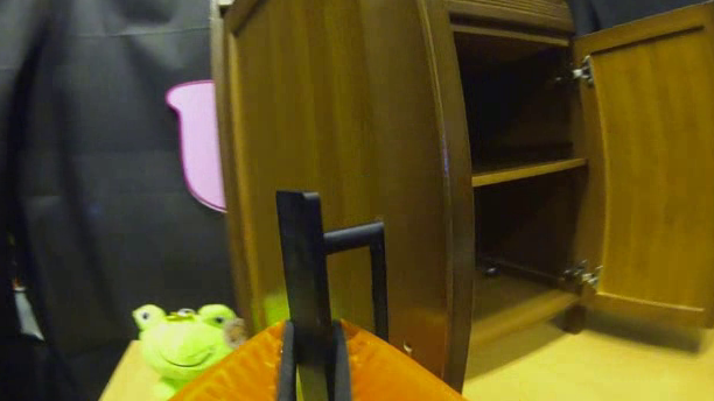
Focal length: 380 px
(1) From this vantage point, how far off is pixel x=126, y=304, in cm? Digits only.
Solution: 67.3
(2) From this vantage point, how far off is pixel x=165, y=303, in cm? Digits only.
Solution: 71.1
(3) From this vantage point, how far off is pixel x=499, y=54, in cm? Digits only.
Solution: 56.5
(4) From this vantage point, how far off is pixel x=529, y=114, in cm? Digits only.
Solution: 65.2
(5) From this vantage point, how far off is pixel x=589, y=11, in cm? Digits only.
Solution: 94.6
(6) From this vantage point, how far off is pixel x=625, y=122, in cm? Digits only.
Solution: 44.7
